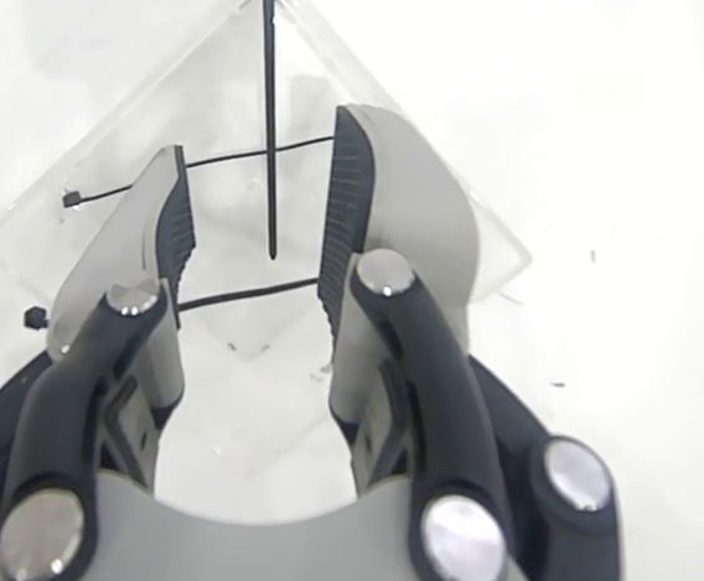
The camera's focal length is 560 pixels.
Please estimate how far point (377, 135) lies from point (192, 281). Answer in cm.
9
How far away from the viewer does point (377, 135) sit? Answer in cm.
10
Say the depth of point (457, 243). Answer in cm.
10
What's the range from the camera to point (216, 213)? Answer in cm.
16
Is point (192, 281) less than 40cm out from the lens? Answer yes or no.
Yes.
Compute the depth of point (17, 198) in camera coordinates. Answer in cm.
15
